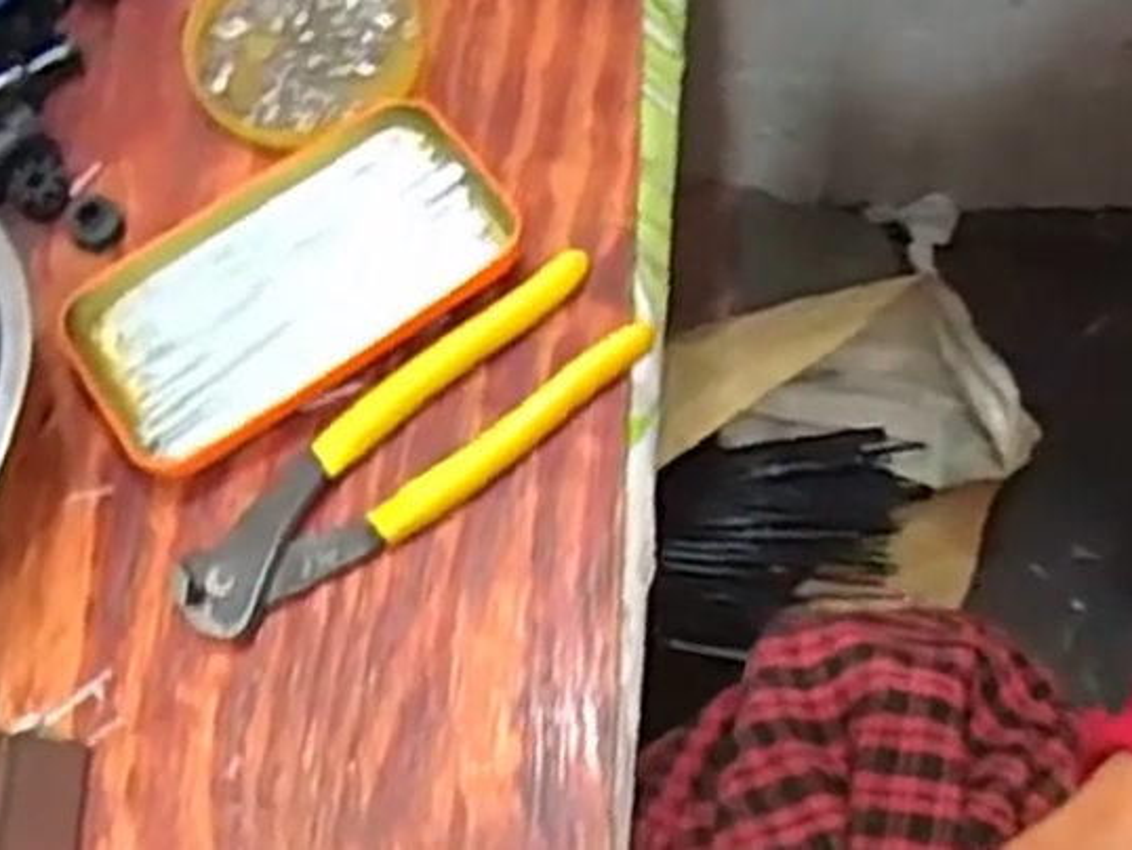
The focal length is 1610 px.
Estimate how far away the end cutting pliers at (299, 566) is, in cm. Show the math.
Opposite edges: (175, 603), (588, 272)
Real size parallel to the image plane ≈ 16.3 cm
Apparent size = √((588 - 175)² + (603 - 272)²) = 529 px
Distance = focal length × real size / apparent size = 1610 × 16.3 / 529 = 49.6 cm
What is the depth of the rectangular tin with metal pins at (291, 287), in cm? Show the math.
Opposite edges: (97, 408), (485, 166)
Real size parallel to the image plane ≈ 14.7 cm
Apparent size = √((485 - 97)² + (408 - 166)²) = 457 px
Distance = focal length × real size / apparent size = 1610 × 14.7 / 457 = 51.8 cm
